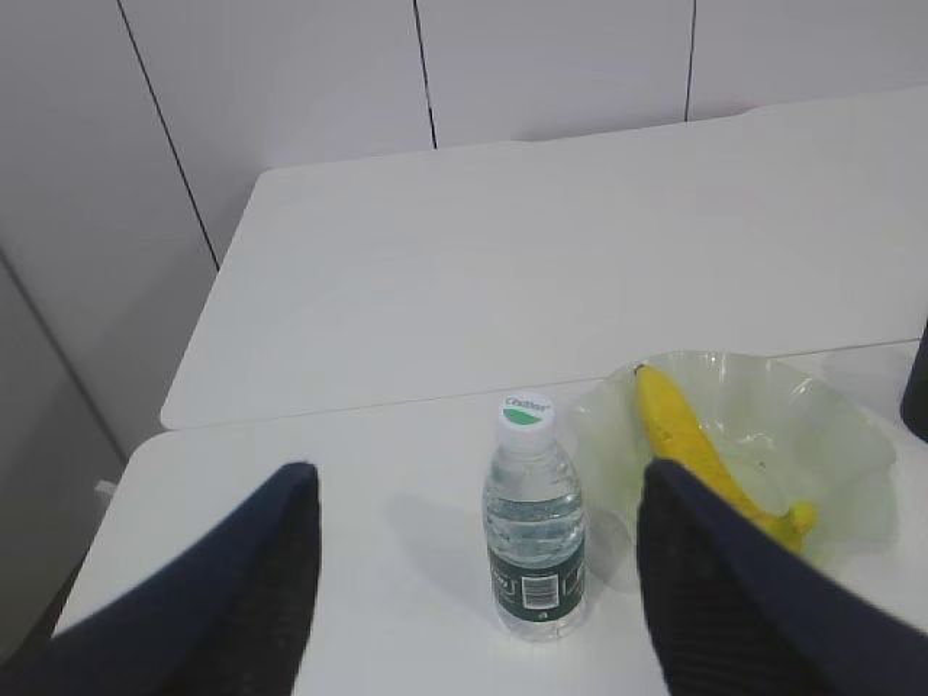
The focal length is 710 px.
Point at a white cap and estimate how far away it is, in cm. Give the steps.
Position in the image: (527, 412)
Edges: (526, 392), (526, 453)
Span in pixels = 453 − 392 = 61 px
True span ≈ 3.1 cm
Depth = focal length × true span ÷ span in pixels = 710 × 3.1 ÷ 61 = 36.1 cm
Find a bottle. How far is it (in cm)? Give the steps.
Position in the image: (532, 506)
Edges: (485, 518), (583, 515)
Span in pixels = √((583 − 485)² + (518 − 515)²) = 98 px
True span ≈ 5.6 cm
Depth = focal length × true span ÷ span in pixels = 710 × 5.6 ÷ 98 = 40.6 cm
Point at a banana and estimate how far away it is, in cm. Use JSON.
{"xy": [677, 438], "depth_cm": 52.0}
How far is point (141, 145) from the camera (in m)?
1.090
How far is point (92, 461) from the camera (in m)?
1.391
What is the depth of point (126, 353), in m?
1.329
